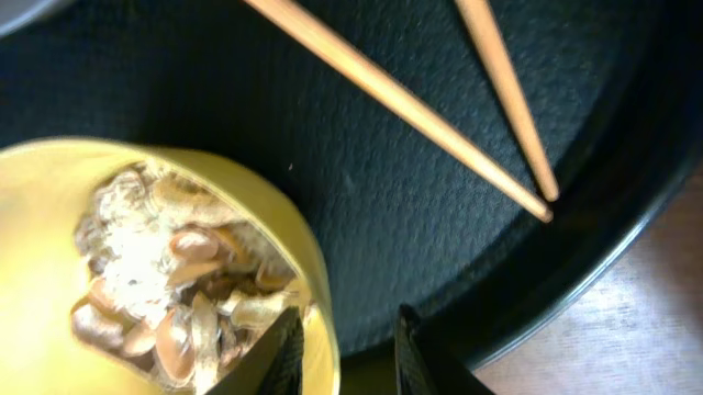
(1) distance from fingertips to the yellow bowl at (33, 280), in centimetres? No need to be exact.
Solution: About 11 centimetres.
